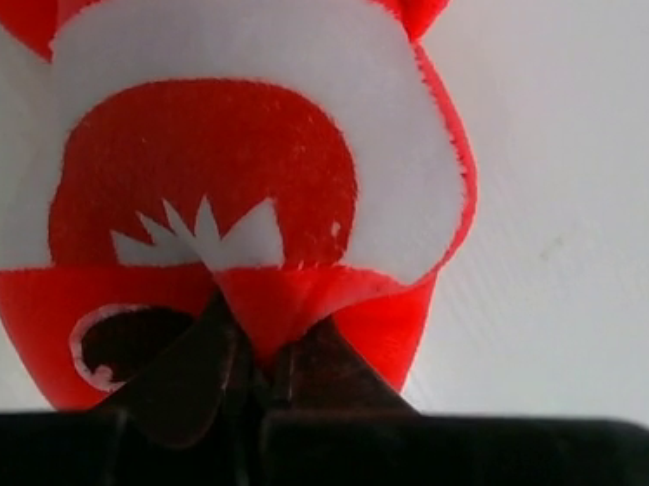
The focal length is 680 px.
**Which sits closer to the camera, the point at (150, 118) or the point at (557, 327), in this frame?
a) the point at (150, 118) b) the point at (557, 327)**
a

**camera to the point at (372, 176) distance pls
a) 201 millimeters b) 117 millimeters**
b

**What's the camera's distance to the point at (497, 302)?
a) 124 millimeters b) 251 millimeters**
b

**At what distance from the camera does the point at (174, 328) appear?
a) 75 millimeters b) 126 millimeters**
b

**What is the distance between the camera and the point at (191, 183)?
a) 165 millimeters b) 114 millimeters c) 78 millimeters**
b

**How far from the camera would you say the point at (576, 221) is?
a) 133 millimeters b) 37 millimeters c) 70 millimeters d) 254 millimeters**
d

